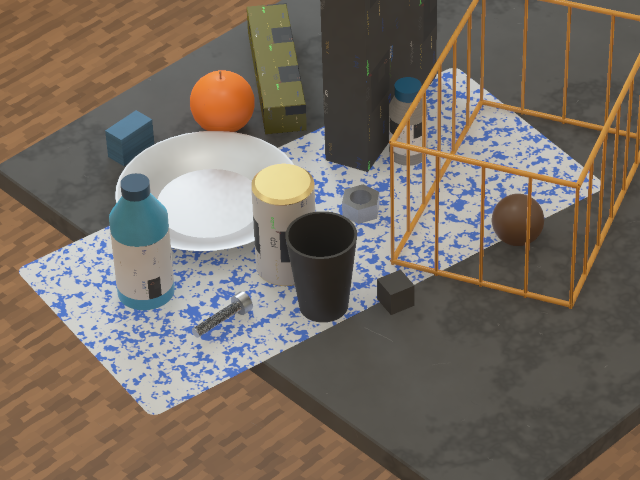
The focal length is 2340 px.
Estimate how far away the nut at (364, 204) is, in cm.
253.5
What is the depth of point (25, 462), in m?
3.308
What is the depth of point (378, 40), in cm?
255.2
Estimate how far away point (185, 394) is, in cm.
238.2
